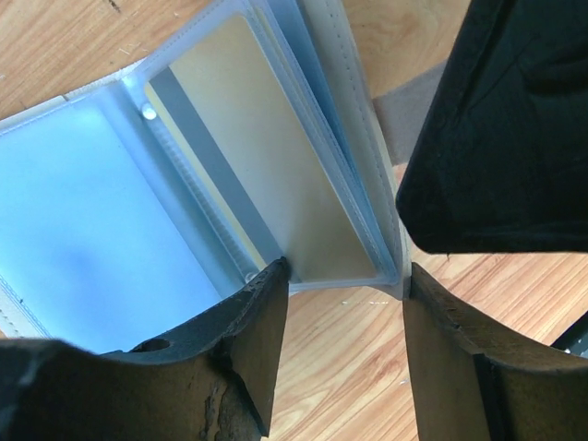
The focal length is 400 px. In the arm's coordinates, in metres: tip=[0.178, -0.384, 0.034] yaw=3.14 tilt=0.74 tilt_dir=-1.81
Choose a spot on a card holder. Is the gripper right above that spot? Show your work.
Card holder: pixel (183, 175)
Spot straight below the gripper: (345, 270)
Offset right in the picture ≈ -0.058 m
Offset up in the picture ≈ 0.035 m
Picture right, in the arm's axes = (cos(yaw), sin(yaw)) = (cos(3.14), sin(3.14)) = (-1.000, 0.002)
Picture up, in the arm's axes = (-sin(yaw), cos(yaw)) = (-0.002, -1.000)
Move = offset right × picture right + offset up × picture up = -0.058 × (-1.000, 0.002) + 0.035 × (-0.002, -1.000) = (0.058, -0.035) m
New position = tip + move = (0.178, -0.384) + (0.058, -0.035) = (0.236, -0.419) m
Distance to move = √(0.058² + (-0.035)²) = 0.068 m
Lined up (within 0.02 m)? 0.068 ≥ 0.02, so no
